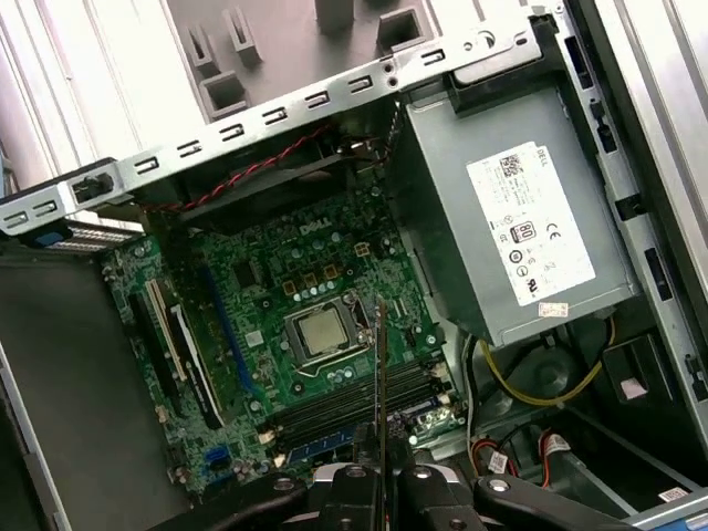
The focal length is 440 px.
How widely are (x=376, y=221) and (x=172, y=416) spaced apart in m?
0.236

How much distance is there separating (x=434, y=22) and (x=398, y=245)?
200mm

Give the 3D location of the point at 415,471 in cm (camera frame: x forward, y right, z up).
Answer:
(11.8, 1.7, -5.4)

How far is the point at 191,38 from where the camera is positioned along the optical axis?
1.158 ft

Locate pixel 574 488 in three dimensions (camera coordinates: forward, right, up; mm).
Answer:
(298, 153, -149)

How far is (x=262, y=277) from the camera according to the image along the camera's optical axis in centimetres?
36.6

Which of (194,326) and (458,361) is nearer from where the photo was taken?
(194,326)

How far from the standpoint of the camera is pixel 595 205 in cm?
22.3

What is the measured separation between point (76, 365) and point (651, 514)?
35.5cm

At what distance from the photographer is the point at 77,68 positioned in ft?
1.244

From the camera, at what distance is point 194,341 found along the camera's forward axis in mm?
296

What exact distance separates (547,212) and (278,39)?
0.913ft

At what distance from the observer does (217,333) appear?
33.5 centimetres

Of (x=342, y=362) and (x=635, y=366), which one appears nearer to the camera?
(x=635, y=366)

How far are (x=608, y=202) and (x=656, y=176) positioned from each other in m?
0.023

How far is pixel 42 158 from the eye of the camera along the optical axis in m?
0.379

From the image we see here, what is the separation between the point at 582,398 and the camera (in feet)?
1.207

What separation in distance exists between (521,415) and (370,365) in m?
0.136

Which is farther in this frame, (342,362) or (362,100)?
(342,362)

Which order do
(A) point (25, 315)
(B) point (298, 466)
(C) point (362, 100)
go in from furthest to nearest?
(B) point (298, 466) → (A) point (25, 315) → (C) point (362, 100)

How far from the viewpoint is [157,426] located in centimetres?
36.4

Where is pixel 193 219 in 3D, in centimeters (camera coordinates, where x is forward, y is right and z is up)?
(22.8, -8.3, 2.7)

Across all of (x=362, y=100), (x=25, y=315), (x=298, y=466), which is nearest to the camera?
(x=362, y=100)
